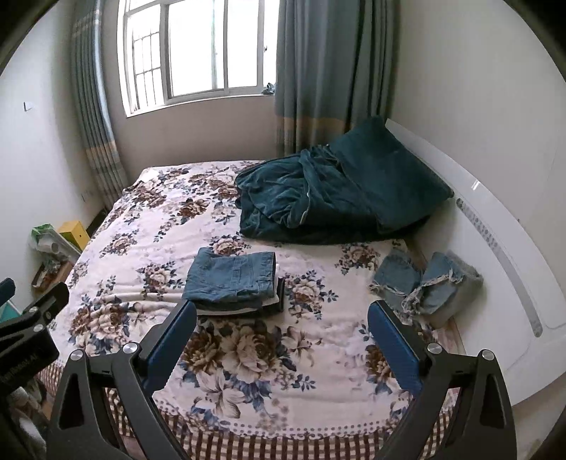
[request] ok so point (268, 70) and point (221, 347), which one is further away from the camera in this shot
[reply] point (268, 70)
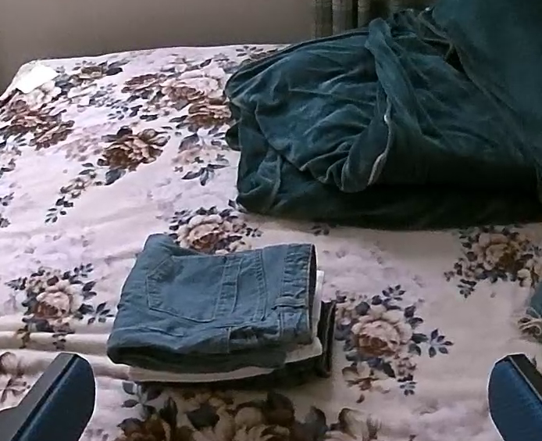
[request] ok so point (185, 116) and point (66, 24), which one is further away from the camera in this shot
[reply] point (66, 24)
